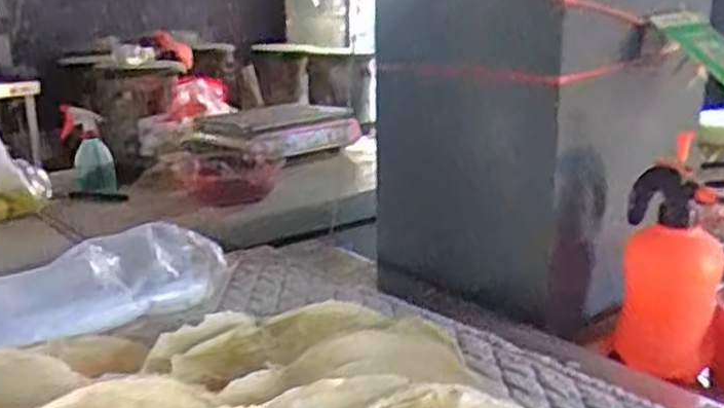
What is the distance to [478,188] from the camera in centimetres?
144.8

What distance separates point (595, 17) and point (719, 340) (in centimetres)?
46.5

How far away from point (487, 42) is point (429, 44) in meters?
0.09

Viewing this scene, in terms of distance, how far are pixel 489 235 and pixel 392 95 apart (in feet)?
1.07

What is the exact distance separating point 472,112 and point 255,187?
1.785 feet

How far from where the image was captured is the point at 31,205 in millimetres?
1496

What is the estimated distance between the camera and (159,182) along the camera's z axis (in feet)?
5.60

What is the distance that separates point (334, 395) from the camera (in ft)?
2.72

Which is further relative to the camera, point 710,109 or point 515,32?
point 710,109

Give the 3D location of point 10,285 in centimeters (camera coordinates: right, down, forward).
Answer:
(-44.1, 10.2, 102.7)

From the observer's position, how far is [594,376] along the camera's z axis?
3.253ft

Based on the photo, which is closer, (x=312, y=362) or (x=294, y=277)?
(x=312, y=362)

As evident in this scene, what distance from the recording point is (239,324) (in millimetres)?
1074

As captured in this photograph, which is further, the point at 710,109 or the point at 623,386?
the point at 710,109

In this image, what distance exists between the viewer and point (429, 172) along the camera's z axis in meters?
1.47

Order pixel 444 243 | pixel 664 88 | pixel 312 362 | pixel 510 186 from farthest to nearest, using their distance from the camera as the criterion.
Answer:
pixel 444 243
pixel 510 186
pixel 664 88
pixel 312 362

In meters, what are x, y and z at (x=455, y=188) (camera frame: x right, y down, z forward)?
(0.169, -0.028, 1.479)

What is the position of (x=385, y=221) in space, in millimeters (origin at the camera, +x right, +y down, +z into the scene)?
(44, 33, 1539)

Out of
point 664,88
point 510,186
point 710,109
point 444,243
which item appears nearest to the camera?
point 664,88

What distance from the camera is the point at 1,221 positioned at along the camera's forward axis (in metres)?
1.54

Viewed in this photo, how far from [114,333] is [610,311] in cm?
69.4

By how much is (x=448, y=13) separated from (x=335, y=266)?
0.43 m

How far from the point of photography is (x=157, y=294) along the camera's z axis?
1137 mm
